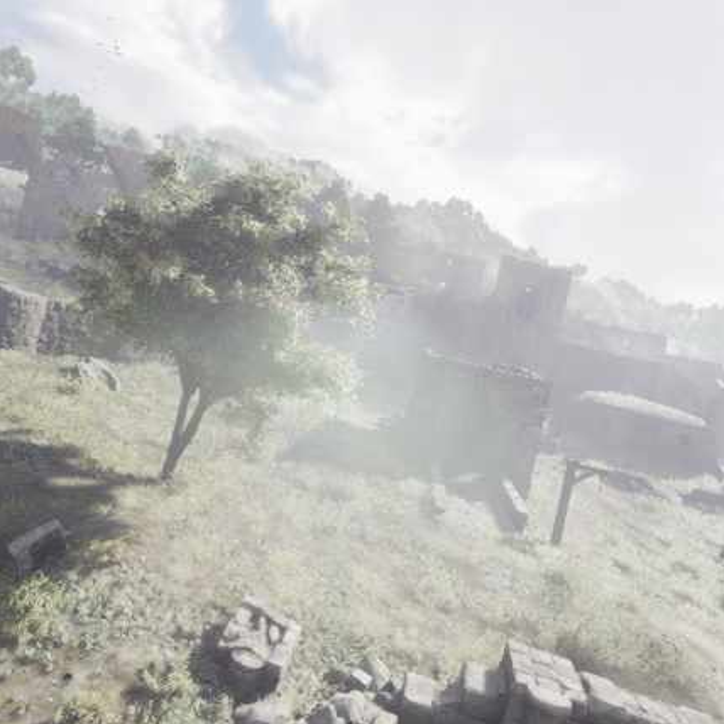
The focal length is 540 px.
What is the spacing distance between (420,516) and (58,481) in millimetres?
10855

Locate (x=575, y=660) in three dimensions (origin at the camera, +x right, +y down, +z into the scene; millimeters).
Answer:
(5493, 7459, 14353)

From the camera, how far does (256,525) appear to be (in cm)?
1668

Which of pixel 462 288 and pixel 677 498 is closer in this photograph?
pixel 677 498

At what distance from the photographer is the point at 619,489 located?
30.9m

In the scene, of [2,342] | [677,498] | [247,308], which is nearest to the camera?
[247,308]

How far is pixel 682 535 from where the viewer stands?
2714cm

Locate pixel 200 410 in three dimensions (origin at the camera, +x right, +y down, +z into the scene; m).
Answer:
(-4.64, 1.30, 16.58)

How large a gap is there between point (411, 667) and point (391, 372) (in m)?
30.3

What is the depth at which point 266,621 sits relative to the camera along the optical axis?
12.0 metres

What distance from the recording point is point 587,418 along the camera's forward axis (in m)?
36.8

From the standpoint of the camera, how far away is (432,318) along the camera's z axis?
45.3 meters

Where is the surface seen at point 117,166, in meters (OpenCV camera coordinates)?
(-21.79, -17.77, 48.75)

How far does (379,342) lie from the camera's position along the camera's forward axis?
41.4 m

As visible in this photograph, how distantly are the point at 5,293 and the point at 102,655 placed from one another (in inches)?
690

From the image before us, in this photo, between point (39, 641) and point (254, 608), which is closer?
point (39, 641)

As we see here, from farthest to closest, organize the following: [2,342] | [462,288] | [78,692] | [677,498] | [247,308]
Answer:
1. [462,288]
2. [677,498]
3. [2,342]
4. [247,308]
5. [78,692]

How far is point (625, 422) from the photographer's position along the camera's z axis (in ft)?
120

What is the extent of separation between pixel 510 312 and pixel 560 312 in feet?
13.9

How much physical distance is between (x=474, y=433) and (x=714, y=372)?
49318 mm

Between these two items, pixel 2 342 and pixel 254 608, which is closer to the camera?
pixel 254 608

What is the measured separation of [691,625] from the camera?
18555 millimetres

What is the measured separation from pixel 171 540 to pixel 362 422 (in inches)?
656
